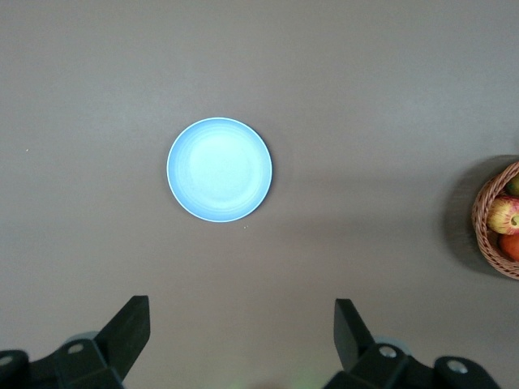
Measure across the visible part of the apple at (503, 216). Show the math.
Actual size ~ 6.8 cm
Edges: (503, 196), (503, 233)
Size in pixels = 233 - 196 = 37 px
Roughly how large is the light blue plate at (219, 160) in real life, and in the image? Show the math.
Actual size ~ 19.9 cm
Edges: (167, 169), (272, 169)
Size in pixels = 272 - 167 = 105 px
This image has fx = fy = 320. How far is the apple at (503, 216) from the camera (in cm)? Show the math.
Distance from the camera = focal length * actual size / size in pixels = 320 * 6.8 / 37 = 58.8 cm
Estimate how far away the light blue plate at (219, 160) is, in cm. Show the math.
Distance from the camera = focal length * actual size / size in pixels = 320 * 19.9 / 105 = 60.6 cm
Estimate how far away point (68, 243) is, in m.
0.646
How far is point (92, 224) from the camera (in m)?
0.639
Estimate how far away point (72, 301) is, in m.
0.668
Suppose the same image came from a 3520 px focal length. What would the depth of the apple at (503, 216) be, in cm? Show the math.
Distance from the camera = focal length * actual size / size in pixels = 3520 * 6.8 / 37 = 646.9 cm
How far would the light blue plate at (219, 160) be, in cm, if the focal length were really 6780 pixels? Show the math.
Distance from the camera = focal length * actual size / size in pixels = 6780 * 19.9 / 105 = 1285.0 cm
